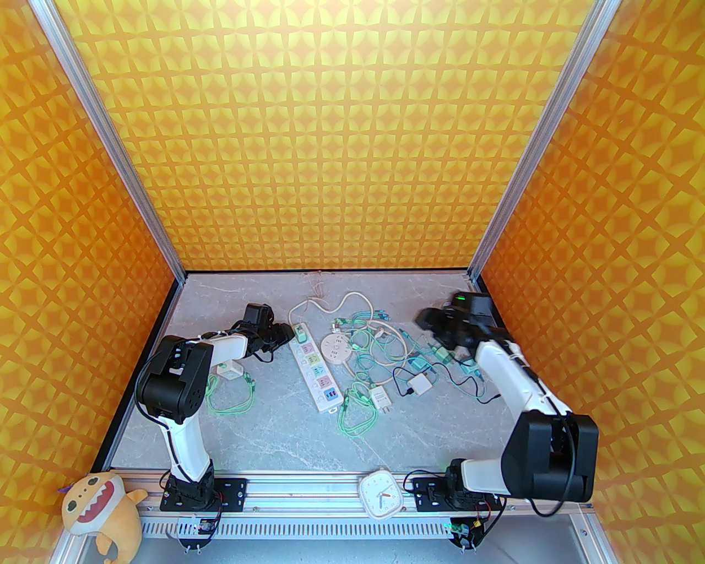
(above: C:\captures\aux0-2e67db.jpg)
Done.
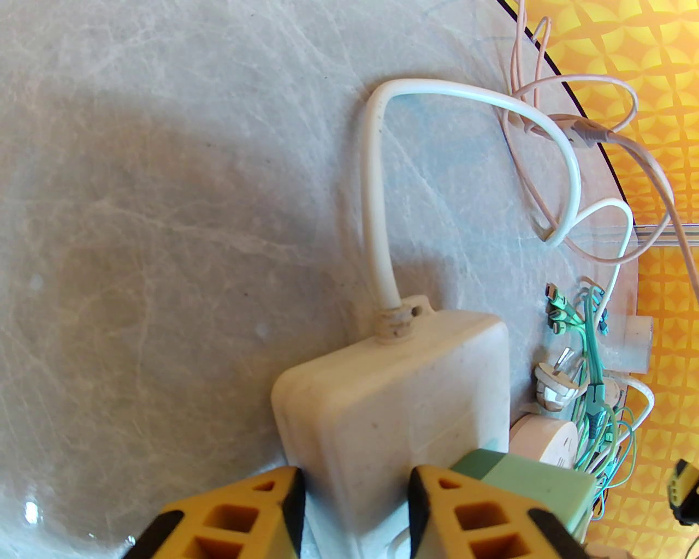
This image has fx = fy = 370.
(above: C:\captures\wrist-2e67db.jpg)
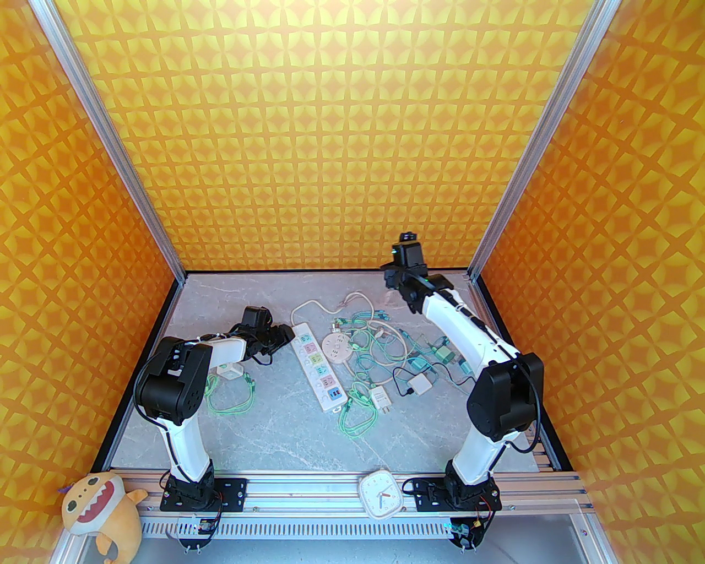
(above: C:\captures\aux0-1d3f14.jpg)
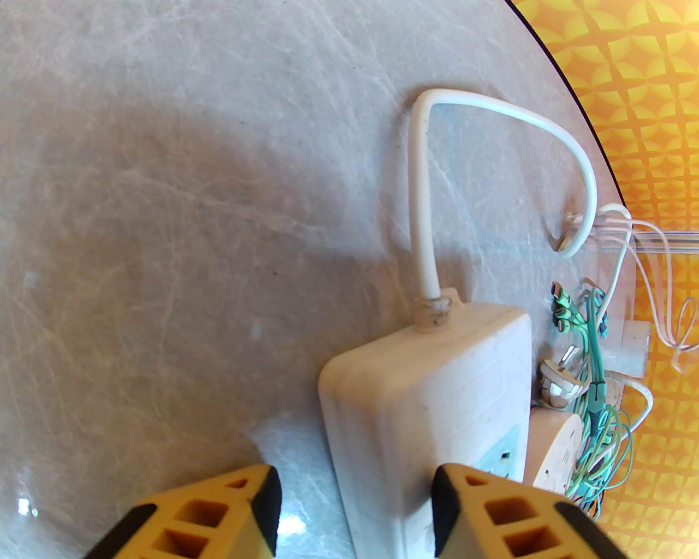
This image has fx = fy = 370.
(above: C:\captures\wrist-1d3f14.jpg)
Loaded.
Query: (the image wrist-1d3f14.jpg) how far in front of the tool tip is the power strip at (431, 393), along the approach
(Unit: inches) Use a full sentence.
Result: The gripper's remaining advance to be level with the power strip at (431, 393) is 0.3 in.
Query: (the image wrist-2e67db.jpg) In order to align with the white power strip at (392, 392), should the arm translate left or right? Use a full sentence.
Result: The lateral correction needed for the white power strip at (392, 392) is to the right.
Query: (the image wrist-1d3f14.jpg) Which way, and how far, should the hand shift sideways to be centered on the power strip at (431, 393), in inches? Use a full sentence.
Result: The TCP must translate sideways to align with the power strip at (431, 393), by 1.1 in to the right.
